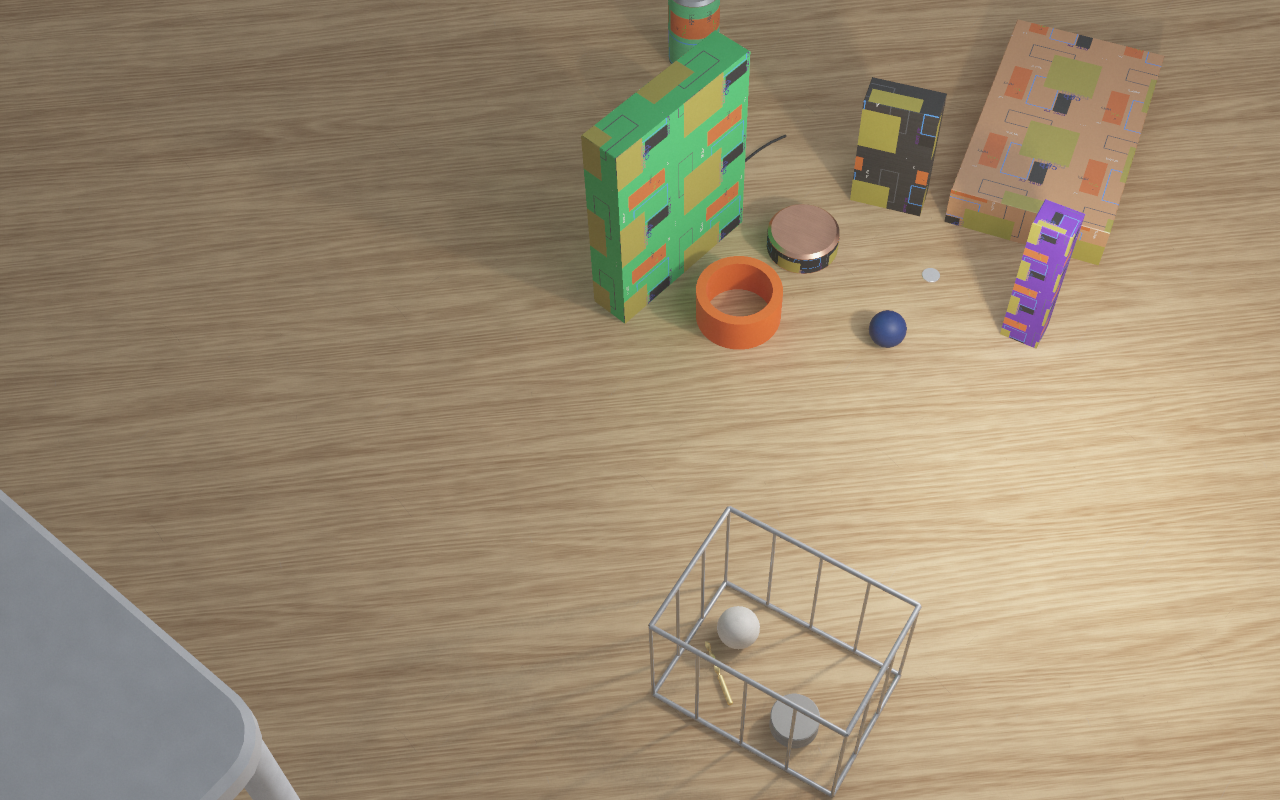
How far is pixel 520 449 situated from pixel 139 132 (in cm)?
70.8

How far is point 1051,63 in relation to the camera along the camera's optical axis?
1.898 m

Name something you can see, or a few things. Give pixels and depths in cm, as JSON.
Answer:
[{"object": "can", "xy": [803, 238], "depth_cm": 178.3}]

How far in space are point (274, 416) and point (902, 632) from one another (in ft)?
2.476

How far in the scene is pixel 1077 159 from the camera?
5.933ft

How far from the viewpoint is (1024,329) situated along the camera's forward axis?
5.622ft

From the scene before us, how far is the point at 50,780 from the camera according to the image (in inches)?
39.21

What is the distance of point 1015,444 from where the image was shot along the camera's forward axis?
5.445 feet

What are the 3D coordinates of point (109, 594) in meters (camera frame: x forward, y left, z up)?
(1.071, 0.374, -0.137)

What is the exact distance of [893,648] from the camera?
1356 mm

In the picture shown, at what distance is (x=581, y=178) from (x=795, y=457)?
478 mm

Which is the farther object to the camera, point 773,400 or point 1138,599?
point 773,400

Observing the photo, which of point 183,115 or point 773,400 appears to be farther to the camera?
point 183,115

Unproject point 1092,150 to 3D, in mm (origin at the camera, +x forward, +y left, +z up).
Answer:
(1816, -541, 299)

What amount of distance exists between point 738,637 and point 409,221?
0.691 m

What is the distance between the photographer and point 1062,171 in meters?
1.799

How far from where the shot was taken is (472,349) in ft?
5.738

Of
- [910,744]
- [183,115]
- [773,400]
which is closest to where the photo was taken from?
[910,744]
